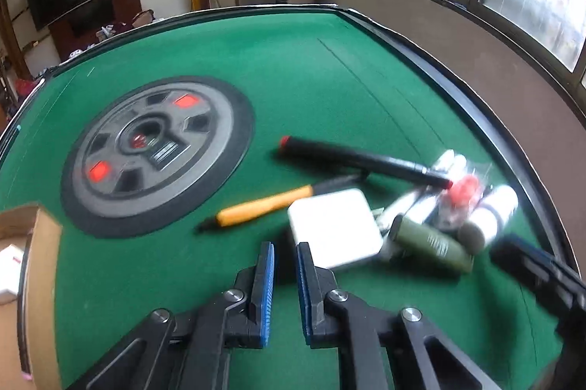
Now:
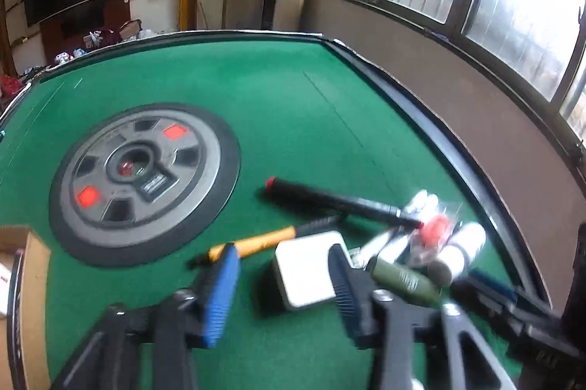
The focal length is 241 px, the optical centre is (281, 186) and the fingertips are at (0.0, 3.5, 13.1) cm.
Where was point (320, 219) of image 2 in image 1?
[338, 177]
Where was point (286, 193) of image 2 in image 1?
[301, 152]
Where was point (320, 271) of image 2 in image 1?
[343, 231]
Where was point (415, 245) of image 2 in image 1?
[444, 207]
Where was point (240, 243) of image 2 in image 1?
[252, 204]
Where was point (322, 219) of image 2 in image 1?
[341, 177]
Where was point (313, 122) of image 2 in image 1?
[330, 84]
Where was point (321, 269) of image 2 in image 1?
[343, 229]
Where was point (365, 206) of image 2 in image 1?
[388, 163]
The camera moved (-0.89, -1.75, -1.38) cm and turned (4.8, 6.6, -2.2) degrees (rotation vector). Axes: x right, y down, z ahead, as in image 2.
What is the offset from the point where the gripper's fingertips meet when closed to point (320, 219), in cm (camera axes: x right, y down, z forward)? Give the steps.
Match in image 1: (338, 177)
Lens distortion: small
Corrected for the turn = (338, 177) rotated by (-4.8, -6.6, 2.2) degrees = (309, 199)
Shift in y = 199 - 219 = -20 px
Pixels from centre = 199 - 186 = 13 px
Depth = (focal length · move down - pixels from centre · move ahead) / shift = (241 · (-1.75) - 13 · (-1.38)) / (-20) = (-421.75 - (-17.94)) / (-20) = -403.81 / (-20) = 20.2 cm
Right of the camera = (x - centre x) · depth / focal length = (320 - 281) · 20.2 / 241 = 3.3 cm
Down from the camera = (y - centre y) · depth / focal length = (219 - 186) · 20.2 / 241 = 2.8 cm
From the fingertips = (right, down, depth) - fingertips = (3.3, 2.8, 20.2) - (0.0, 3.5, 13.1) = (3.3, -0.7, 7.1) cm
Between the fingers? no
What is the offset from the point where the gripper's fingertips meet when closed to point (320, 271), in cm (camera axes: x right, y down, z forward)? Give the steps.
Match in image 1: (343, 231)
Lens distortion: too large to triangulate
Depth by eye ≈ 15.0 cm
Right of the camera ≈ 2.6 cm
Down from the camera ≈ 5.6 cm
From the fingertips = (right, down, depth) - fingertips = (2.6, 5.6, 15.0) - (0.0, 3.5, 13.1) = (2.6, 2.1, 1.9) cm
Between the fingers? no
